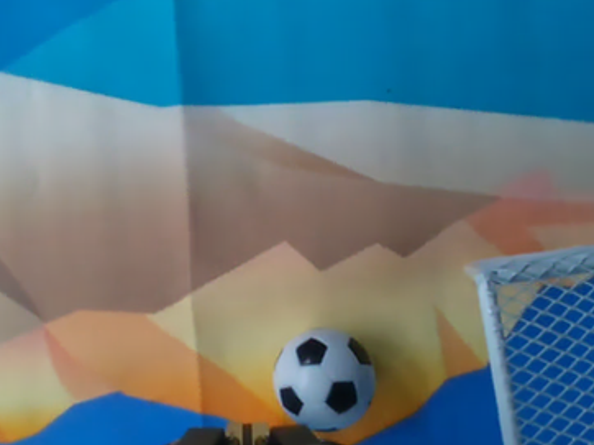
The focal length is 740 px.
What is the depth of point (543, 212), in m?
0.258
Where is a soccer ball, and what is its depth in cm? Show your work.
Position in the image: (324, 367)
Endpoints: (274, 380), (374, 380)
Size in the image = 374 - 274 = 100 px
Real size: about 3.3 cm
Distance from the camera = focal length * real size / size in the image = 740 * 3.3 / 100 = 24.4 cm
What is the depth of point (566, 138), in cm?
25.8
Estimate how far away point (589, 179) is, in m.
0.256
